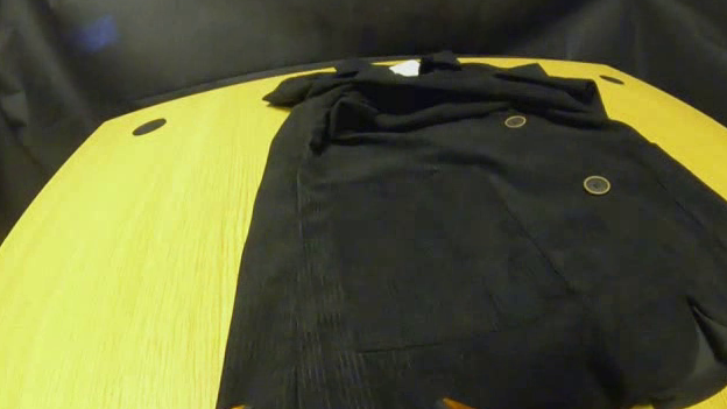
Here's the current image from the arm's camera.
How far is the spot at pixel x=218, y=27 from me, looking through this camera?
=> 65.3 centimeters.
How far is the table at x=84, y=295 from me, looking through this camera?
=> 18.4 centimeters.
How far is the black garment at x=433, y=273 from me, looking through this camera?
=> 17.9 centimeters.
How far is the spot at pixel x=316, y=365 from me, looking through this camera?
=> 14.0 centimeters.
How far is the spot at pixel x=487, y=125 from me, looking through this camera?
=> 30.6 centimeters.
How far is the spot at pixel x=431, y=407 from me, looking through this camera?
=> 12.2 centimeters.
